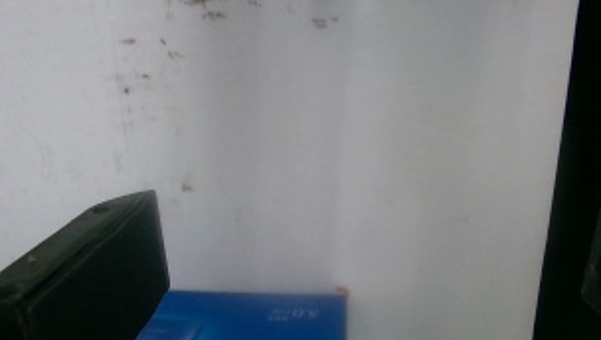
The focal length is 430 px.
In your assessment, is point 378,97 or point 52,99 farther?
point 52,99

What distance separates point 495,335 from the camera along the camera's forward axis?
0.311 metres

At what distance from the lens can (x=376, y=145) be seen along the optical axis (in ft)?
0.956

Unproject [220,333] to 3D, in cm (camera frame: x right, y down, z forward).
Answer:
(-5.0, 10.4, 27.1)

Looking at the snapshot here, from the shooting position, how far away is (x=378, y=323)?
1.043 feet

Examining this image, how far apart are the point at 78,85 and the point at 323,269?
21.2 centimetres

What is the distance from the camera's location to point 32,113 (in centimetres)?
31.2

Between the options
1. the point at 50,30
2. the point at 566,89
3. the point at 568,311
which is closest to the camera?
the point at 566,89

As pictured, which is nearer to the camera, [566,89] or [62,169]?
[566,89]

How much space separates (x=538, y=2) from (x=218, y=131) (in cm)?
22.3

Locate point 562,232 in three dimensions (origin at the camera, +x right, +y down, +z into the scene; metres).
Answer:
(0.230, 0.054, 0.357)

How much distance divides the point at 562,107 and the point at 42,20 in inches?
13.70

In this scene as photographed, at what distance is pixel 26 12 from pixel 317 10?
7.49 inches

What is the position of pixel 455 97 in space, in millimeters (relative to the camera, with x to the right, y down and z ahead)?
(103, -48, 280)

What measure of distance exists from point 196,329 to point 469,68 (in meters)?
0.244

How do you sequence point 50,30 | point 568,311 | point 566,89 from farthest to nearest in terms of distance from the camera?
point 568,311
point 50,30
point 566,89

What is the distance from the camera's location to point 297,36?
283 millimetres

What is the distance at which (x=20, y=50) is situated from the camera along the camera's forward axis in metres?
0.304

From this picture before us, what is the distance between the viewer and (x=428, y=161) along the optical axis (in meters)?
0.290

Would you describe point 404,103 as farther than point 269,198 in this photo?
No

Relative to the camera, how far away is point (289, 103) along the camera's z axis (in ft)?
0.958

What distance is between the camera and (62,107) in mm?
309
